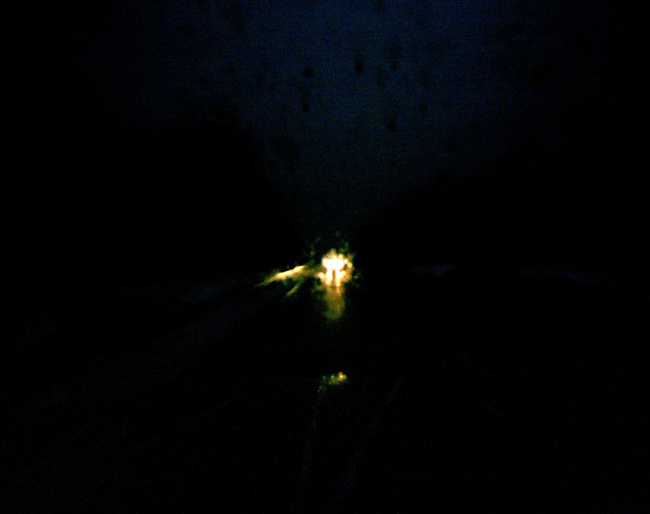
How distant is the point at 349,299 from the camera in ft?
30.1

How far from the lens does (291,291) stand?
38.0ft

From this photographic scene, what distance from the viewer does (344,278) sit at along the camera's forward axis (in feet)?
63.0

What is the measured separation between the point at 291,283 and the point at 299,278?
3341mm

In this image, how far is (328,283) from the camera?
15702 mm

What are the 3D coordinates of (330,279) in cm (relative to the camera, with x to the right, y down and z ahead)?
(35, 159, 1841)

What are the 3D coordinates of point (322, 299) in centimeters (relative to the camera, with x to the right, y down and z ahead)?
(-14, 164, 942)

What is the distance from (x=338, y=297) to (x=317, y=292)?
5.95 feet

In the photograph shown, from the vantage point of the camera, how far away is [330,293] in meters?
11.1

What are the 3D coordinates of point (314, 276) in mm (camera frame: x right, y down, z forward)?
(-1062, 1464, 19889)

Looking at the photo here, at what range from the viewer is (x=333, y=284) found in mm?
14496

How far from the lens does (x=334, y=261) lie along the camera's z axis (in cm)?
3245

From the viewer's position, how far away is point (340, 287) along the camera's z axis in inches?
509

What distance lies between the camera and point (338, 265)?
3241 cm

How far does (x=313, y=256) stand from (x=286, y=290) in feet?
161
